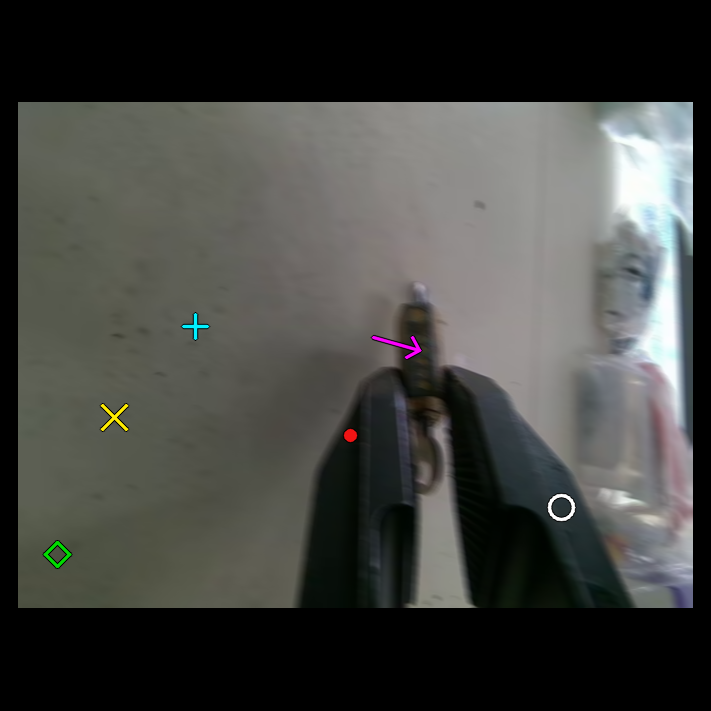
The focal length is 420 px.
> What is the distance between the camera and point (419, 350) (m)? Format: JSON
{"estimate_m": 0.098}
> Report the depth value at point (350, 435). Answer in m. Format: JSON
{"estimate_m": 0.071}
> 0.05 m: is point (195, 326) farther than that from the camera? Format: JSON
{"estimate": true}
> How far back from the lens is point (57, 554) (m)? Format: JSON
{"estimate_m": 0.067}
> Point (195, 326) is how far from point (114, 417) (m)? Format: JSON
{"estimate_m": 0.023}
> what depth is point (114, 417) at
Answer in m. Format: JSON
{"estimate_m": 0.073}
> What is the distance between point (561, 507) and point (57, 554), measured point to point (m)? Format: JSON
{"estimate_m": 0.079}
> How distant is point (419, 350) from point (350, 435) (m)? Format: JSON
{"estimate_m": 0.035}
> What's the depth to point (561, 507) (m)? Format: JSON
{"estimate_m": 0.059}
